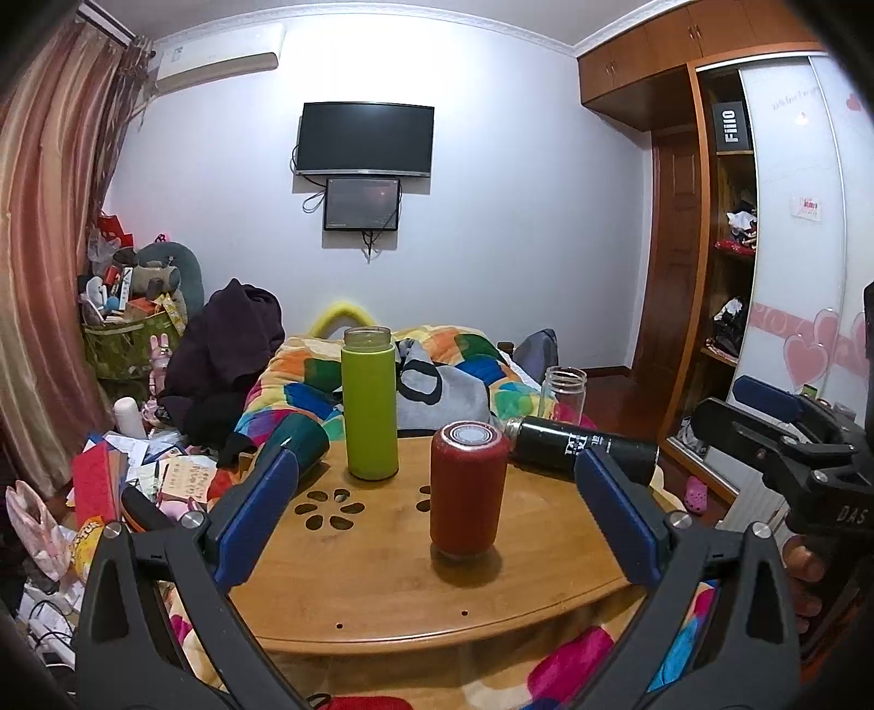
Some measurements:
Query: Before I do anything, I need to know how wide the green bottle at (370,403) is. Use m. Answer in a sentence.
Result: The true width of the green bottle at (370,403) is 0.063 m.
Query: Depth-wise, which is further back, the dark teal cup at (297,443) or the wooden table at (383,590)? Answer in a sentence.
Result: Seen from the camera, of the dark teal cup at (297,443) and the wooden table at (383,590) the further one is the dark teal cup.
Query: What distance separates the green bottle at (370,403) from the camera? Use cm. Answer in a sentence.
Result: The range from the camera to the green bottle at (370,403) is 37.3 cm.
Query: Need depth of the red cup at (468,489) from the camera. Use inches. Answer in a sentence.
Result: The camera is separated from the red cup at (468,489) by 9.4 in.
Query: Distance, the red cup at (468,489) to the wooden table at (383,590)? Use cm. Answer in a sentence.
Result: Measured in 3D, the distance from the red cup at (468,489) to the wooden table at (383,590) is 12.3 cm.
